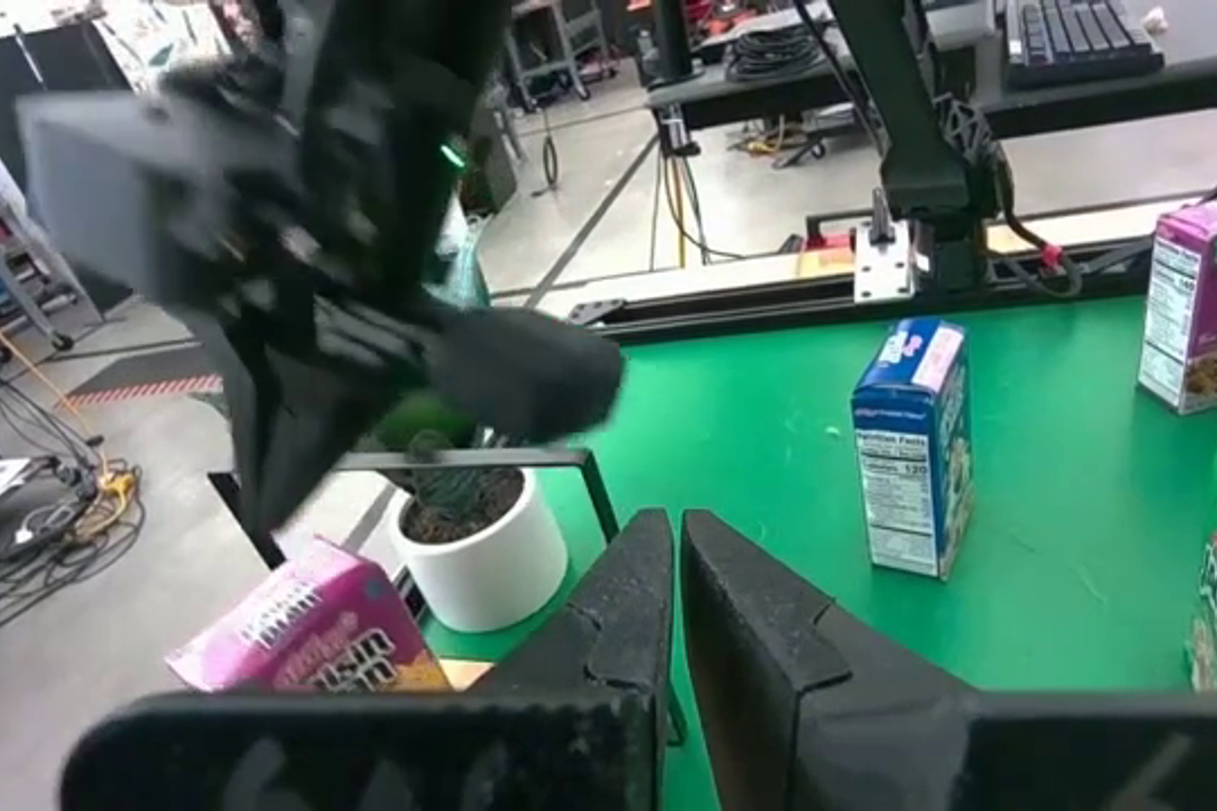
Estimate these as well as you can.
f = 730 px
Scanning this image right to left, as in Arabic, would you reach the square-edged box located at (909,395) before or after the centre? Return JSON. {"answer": "before"}
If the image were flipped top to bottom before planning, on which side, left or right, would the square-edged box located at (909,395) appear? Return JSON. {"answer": "right"}
